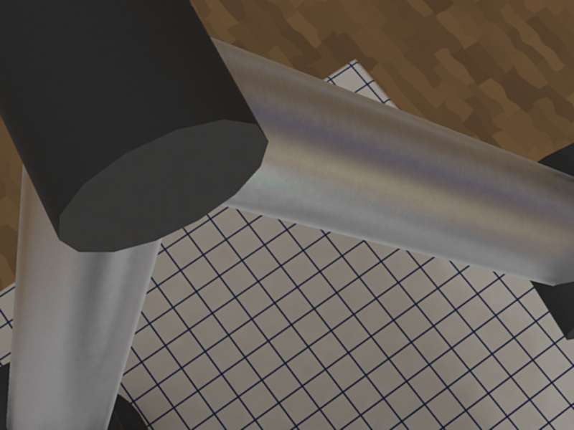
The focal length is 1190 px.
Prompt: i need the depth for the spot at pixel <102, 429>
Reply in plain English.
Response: By my estimate, the spot at pixel <102, 429> is 547 mm from the camera.

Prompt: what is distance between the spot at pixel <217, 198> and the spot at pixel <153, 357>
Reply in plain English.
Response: The vector from the spot at pixel <217, 198> to the spot at pixel <153, 357> has a length of 372 mm.

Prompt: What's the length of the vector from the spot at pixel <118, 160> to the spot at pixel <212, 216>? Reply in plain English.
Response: The Euclidean distance from the spot at pixel <118, 160> to the spot at pixel <212, 216> measures 440 mm.

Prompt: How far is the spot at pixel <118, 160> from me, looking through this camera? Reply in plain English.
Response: The spot at pixel <118, 160> has a depth from the camera of 294 mm.

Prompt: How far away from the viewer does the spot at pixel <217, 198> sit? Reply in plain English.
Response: Seen from the camera, the spot at pixel <217, 198> lies at a depth of 344 mm.

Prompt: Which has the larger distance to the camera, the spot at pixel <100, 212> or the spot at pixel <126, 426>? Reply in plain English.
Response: Of the spot at pixel <100, 212> and the spot at pixel <126, 426>, the one farther from the camera is the spot at pixel <126, 426>.

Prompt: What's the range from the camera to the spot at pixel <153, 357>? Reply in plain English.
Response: The distance between the camera and the spot at pixel <153, 357> comes out to 701 mm.

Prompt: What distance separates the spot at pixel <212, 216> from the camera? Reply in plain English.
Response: Relative to the camera, the spot at pixel <212, 216> sits at a depth of 735 mm.

